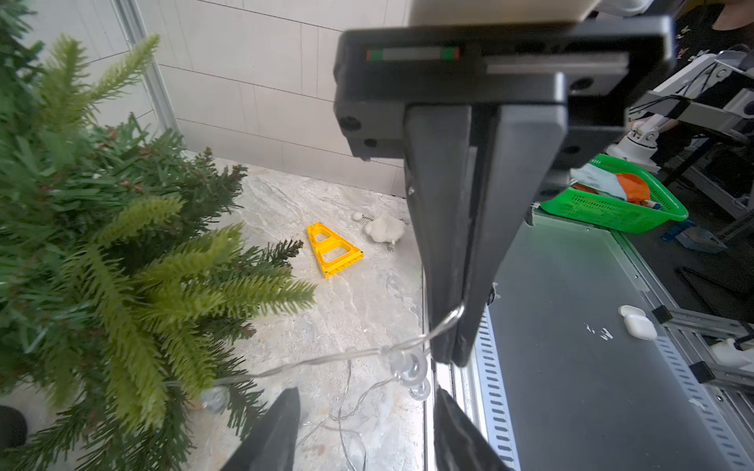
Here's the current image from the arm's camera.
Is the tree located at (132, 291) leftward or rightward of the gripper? Left!
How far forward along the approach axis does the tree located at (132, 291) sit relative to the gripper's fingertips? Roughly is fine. Still 6 cm.
